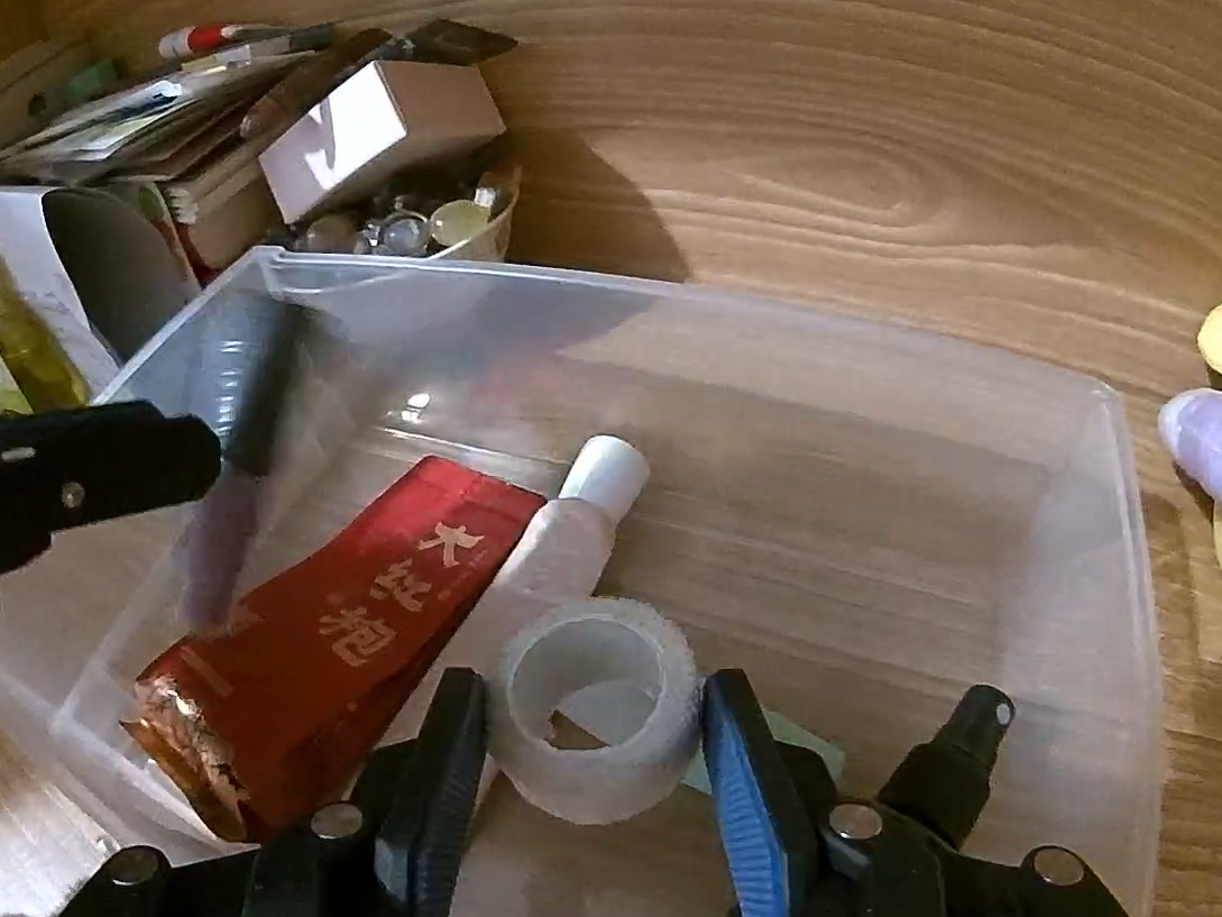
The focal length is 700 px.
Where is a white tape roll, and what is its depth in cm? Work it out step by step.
Position in the image: (604, 639)
Opposite edges: (594, 598), (594, 823)
Size in pixels = 823 − 598 = 225 px
Actual size ≈ 4.0 cm
Distance = focal length × actual size ÷ size in pixels = 700 × 4.0 ÷ 225 = 12.4 cm
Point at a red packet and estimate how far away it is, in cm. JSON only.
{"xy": [262, 720], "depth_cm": 15.0}
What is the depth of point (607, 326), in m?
0.173
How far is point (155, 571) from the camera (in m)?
0.190
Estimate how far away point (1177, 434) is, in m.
0.154
